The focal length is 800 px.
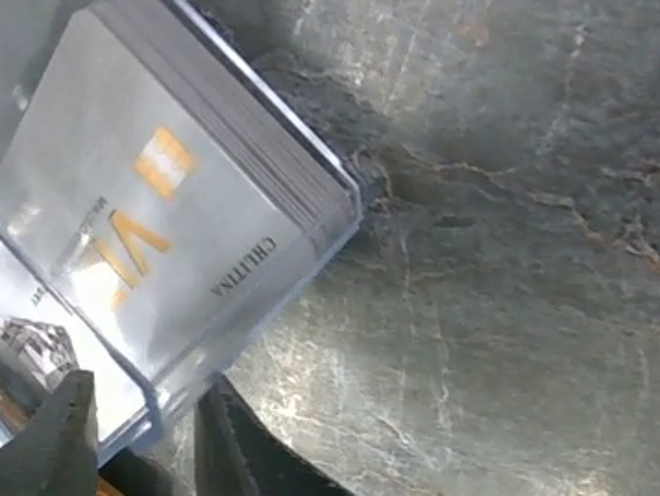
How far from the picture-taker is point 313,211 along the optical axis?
0.429 feet

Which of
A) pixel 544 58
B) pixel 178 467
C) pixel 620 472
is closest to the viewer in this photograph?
pixel 544 58

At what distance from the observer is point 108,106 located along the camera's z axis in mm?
130

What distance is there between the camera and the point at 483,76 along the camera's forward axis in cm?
12.3

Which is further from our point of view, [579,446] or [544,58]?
[579,446]

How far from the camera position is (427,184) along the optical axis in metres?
0.135

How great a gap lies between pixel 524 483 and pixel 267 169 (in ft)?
0.248

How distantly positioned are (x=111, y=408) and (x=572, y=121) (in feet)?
0.343

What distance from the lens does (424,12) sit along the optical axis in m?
0.123

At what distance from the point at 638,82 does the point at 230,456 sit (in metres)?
0.072

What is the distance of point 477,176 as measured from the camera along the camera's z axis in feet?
0.428

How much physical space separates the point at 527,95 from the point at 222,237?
0.163 feet

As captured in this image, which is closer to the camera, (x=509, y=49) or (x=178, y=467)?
(x=509, y=49)

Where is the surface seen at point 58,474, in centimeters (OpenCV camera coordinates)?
(-3.2, 2.7, 8.9)

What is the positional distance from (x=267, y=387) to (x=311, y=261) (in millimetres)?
49

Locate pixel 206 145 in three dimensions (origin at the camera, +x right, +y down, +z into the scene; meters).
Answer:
(-0.020, -0.016, 0.126)

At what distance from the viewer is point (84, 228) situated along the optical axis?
145 millimetres

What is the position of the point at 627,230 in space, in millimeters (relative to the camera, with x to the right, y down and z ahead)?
(41, -2, 125)

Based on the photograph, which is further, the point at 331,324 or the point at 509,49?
the point at 331,324

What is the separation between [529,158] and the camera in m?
0.126

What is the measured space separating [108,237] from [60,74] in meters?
0.030

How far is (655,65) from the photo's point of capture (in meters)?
0.113

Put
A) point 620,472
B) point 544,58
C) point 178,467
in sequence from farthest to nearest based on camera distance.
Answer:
point 178,467 > point 620,472 > point 544,58
